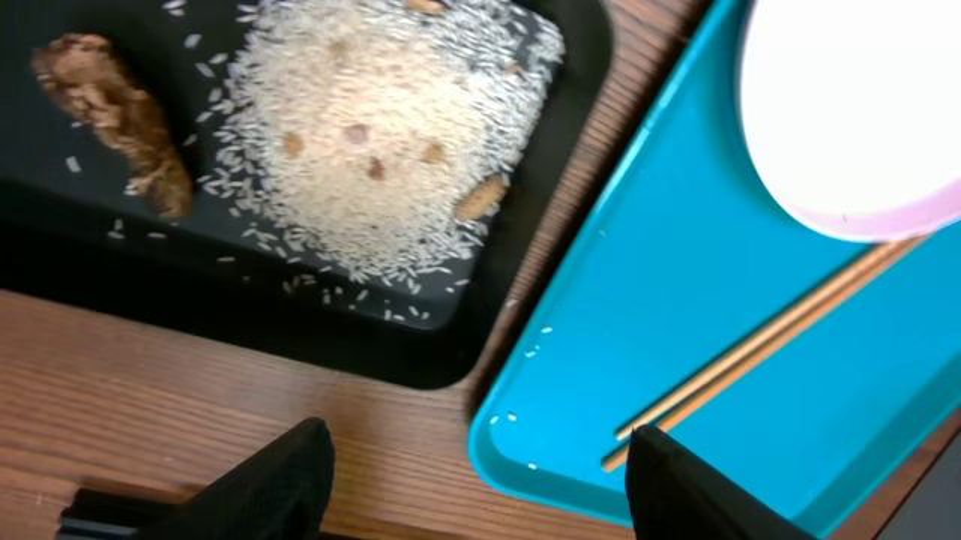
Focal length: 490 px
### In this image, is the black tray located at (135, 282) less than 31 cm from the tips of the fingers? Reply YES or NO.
YES

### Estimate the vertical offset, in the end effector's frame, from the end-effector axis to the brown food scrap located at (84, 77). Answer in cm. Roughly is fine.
6 up

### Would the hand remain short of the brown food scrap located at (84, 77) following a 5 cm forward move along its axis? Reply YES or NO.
YES

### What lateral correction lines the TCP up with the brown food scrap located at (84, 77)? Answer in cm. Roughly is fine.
15 left

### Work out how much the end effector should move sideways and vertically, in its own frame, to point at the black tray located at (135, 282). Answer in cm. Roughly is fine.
16 left and 3 down

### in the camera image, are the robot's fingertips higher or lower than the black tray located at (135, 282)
lower

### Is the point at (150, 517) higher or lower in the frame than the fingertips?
lower

